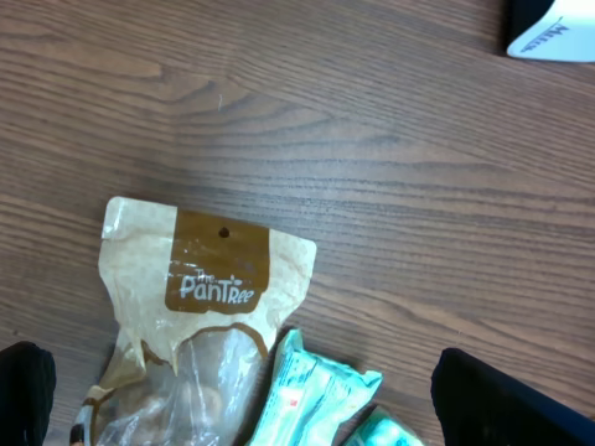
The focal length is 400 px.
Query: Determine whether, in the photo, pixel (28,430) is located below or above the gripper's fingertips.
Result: Below.
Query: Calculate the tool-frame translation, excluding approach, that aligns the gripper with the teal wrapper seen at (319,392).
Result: Right: 2.2 inches, down: 6.1 inches.
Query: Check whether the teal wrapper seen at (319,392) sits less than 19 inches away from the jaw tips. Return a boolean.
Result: True
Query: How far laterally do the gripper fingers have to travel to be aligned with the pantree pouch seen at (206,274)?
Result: Left: 0.8 inches.
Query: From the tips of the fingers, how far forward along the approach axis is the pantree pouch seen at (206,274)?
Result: About 5.6 inches.
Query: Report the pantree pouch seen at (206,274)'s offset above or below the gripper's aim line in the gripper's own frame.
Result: Down: 2.7 inches.
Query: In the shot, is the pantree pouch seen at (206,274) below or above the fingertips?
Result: Above.
